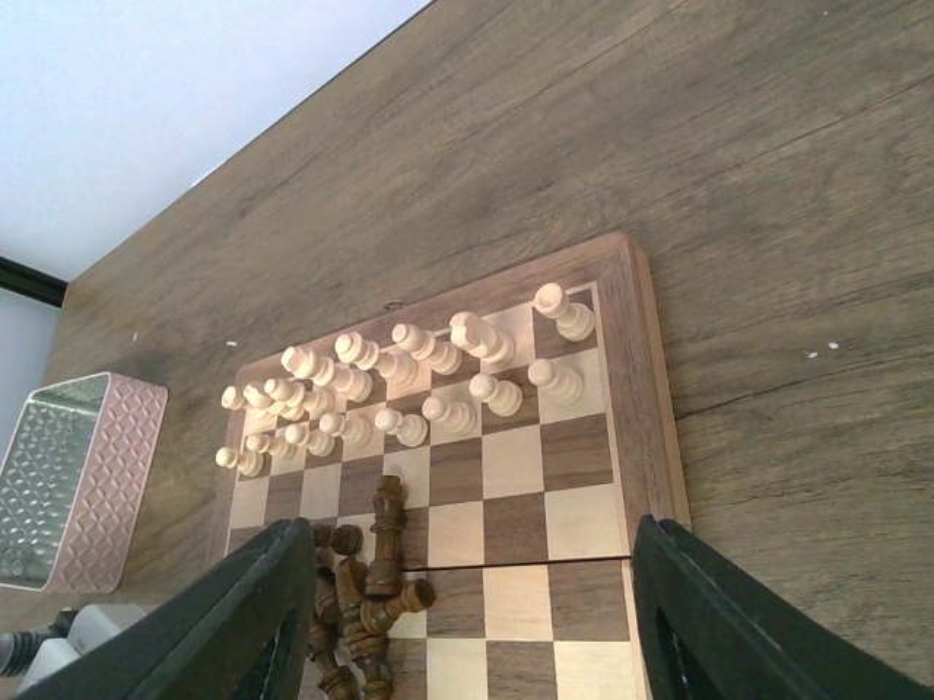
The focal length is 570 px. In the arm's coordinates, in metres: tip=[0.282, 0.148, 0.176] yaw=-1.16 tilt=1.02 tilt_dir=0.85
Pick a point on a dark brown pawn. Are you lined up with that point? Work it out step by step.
Dark brown pawn: pixel (377, 613)
Where the gripper would land, going straight down: (716, 593)
Offset right in the image ≈ -0.134 m
Offset up in the image ≈ -0.007 m
Image right, in the arm's axes = (cos(yaw), sin(yaw)) = (cos(-1.16), sin(-1.16)) = (0.399, -0.917)
Image up, in the arm's axes = (-sin(yaw), cos(yaw)) = (0.917, 0.399)
Move = offset right × image right + offset up × image up = -0.134 × (0.399, -0.917) + (-0.007) × (0.917, 0.399) = (-0.060, 0.120) m
Target = tip + move = (0.282, 0.148) + (-0.060, 0.120) = (0.222, 0.268) m
Length of the move = √((-0.060)² + 0.120²) = 0.134 m
Lined up (within 0.02 m)? 0.134 ≥ 0.02, so no
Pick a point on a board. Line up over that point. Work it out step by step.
Board: pixel (546, 489)
Where the gripper would land, going straight down: (716, 593)
Offset right in the image ≈ -0.056 m
Offset up in the image ≈ 0.042 m
Image right, in the arm's axes = (cos(yaw), sin(yaw)) = (cos(-1.16), sin(-1.16)) = (0.399, -0.917)
Image up, in the arm's axes = (-sin(yaw), cos(yaw)) = (0.917, 0.399)
Move = offset right × image right + offset up × image up = -0.056 × (0.399, -0.917) + 0.042 × (0.917, 0.399) = (0.016, 0.068) m
Target = tip + move = (0.282, 0.148) + (0.016, 0.068) = (0.298, 0.216) m
Length of the move = √(0.016² + 0.068²) = 0.070 m
Lined up to begin with (within 0.02 m)? 0.070 ≥ 0.02, so no
